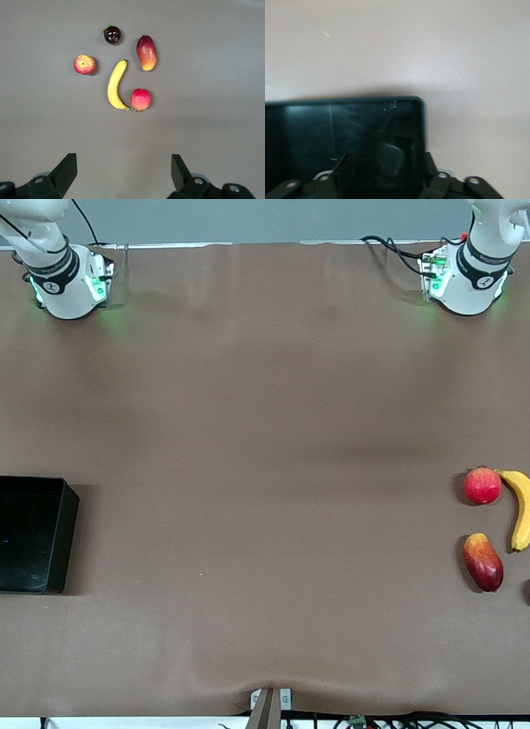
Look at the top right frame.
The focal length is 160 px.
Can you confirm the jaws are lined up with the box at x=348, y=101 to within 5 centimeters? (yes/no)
No
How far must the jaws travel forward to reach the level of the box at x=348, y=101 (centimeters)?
Around 9.9 centimeters forward.
